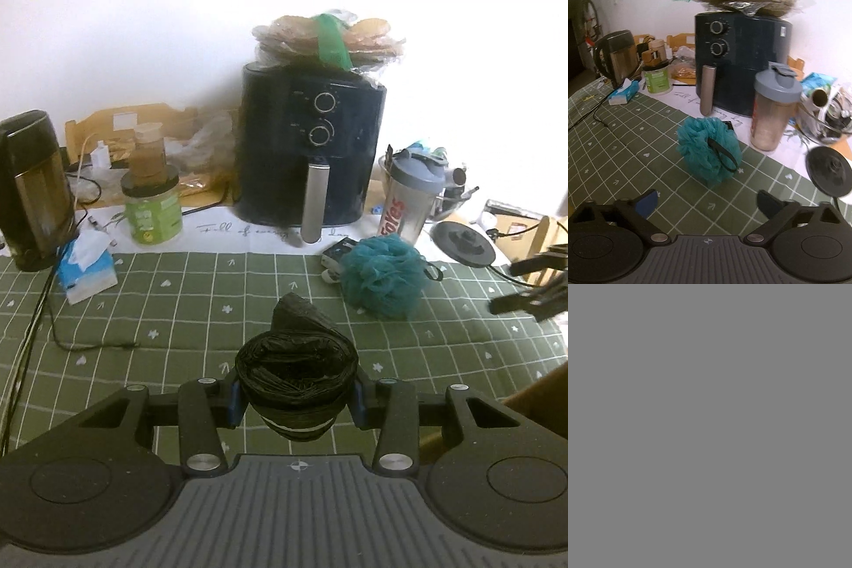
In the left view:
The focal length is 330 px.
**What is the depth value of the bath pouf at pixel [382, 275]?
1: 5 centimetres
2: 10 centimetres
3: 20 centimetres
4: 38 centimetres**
4: 38 centimetres

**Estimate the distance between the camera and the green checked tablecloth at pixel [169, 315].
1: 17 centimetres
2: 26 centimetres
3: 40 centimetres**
3: 40 centimetres

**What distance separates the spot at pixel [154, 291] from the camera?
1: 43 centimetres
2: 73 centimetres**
1: 43 centimetres

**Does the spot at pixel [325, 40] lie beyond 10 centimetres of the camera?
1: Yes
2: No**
1: Yes

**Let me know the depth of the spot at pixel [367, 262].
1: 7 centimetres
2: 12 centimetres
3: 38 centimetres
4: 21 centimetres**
3: 38 centimetres

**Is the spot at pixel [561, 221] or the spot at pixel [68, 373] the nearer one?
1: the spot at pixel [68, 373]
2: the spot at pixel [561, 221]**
1: the spot at pixel [68, 373]

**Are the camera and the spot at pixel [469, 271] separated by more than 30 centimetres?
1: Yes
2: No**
1: Yes

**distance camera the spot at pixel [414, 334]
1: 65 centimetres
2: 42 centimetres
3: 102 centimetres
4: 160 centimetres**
2: 42 centimetres

